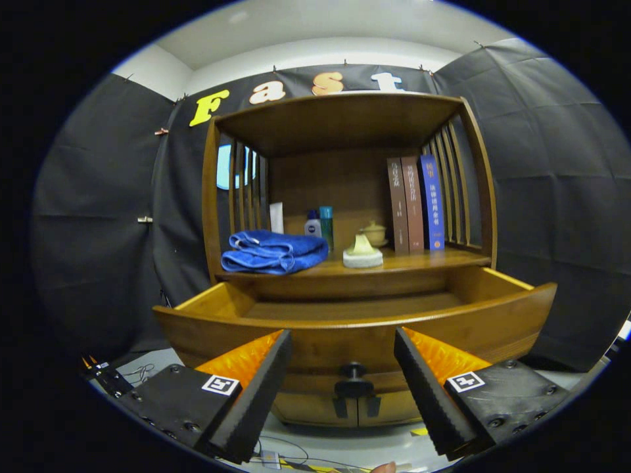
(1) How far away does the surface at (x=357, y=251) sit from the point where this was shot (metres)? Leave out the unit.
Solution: 0.379
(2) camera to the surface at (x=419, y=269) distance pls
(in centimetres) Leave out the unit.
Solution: 31.4
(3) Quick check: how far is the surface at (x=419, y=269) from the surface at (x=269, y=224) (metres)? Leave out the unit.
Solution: 0.492
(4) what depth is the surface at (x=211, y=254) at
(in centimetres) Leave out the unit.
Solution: 39.1
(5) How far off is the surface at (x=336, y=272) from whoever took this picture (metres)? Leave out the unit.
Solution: 0.355
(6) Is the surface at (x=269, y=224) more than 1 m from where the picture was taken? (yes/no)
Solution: No
